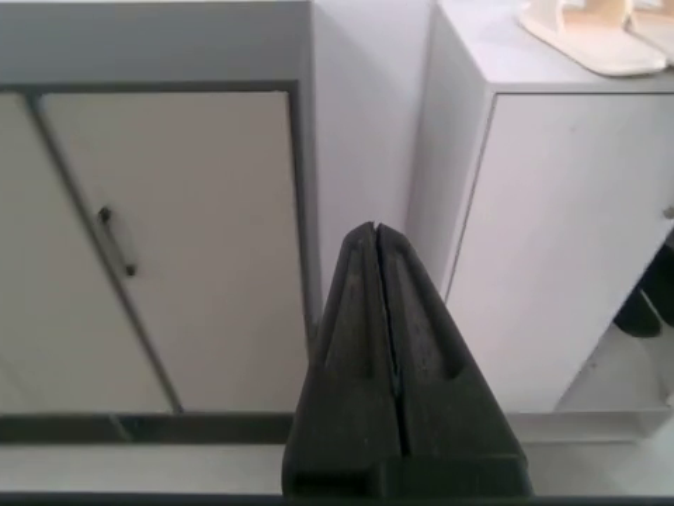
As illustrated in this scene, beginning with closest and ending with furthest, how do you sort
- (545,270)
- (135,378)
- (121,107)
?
(121,107)
(545,270)
(135,378)

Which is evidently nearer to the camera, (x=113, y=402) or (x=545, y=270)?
(x=545, y=270)

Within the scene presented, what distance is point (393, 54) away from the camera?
2.376ft

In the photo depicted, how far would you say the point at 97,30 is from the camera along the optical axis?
0.57m

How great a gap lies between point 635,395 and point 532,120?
0.73 metres

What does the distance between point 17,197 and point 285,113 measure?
342 mm

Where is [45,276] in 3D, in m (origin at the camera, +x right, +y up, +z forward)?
(-0.402, -0.032, 0.626)

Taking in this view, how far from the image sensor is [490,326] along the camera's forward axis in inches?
27.98

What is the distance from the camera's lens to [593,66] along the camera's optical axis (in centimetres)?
47.5

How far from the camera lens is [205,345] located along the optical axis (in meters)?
0.73

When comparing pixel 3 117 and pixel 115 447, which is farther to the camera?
pixel 115 447

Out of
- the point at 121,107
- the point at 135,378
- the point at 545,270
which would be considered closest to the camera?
the point at 121,107

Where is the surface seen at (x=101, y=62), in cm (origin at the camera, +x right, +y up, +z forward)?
(-25.3, 20.5, 49.2)

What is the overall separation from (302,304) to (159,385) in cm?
33.9

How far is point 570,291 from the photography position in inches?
25.88

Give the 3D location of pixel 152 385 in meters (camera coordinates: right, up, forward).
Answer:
(-0.330, -0.237, 0.810)

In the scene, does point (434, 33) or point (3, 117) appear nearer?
point (3, 117)

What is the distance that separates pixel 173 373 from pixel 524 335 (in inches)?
23.28

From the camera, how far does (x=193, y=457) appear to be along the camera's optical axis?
37.86 inches

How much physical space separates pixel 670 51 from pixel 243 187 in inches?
19.86

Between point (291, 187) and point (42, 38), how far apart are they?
13.76 inches

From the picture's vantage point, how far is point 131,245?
592 millimetres

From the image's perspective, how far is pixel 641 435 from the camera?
96.0 centimetres
